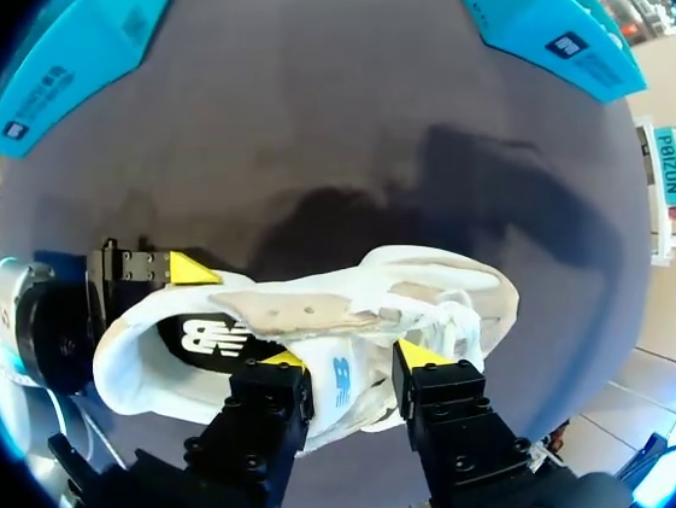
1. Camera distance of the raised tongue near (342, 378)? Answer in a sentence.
It's 10.0 centimeters away.
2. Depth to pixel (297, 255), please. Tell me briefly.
Estimated at 19.4 centimeters.
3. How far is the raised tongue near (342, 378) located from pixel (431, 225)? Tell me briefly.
approx 15.0 centimeters
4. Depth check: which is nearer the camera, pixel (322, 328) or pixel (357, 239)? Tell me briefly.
Looks like pixel (322, 328).
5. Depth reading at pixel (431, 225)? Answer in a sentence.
The depth is 20.2 centimeters.
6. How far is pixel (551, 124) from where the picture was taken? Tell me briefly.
Estimated at 20.7 centimeters.
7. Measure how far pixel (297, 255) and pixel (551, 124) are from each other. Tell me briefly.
Just about 34.6 centimeters.
